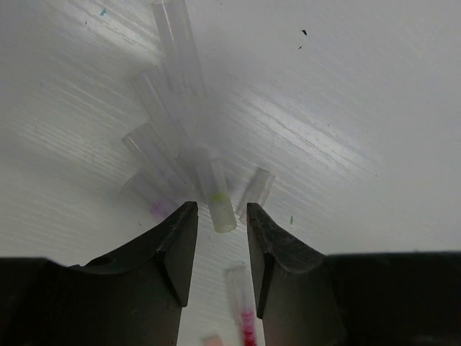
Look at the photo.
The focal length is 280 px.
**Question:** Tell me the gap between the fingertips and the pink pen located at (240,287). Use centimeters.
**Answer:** 6.9cm from the fingertips.

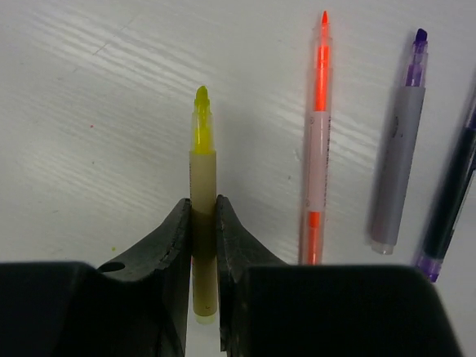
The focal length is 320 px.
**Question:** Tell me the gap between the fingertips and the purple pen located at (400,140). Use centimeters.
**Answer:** 9.5cm from the fingertips.

